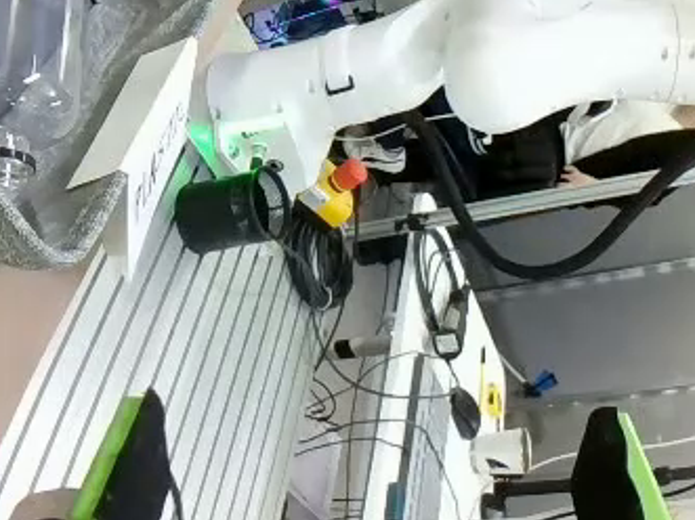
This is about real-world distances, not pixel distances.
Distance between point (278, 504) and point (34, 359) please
57.3 cm
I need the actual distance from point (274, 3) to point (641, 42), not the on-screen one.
143.6 cm
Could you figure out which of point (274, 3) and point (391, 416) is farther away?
point (274, 3)
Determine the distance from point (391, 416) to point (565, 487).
54.8 cm
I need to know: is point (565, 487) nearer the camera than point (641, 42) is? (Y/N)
N
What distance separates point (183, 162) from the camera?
83.6 cm
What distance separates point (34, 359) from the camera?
41.5 cm
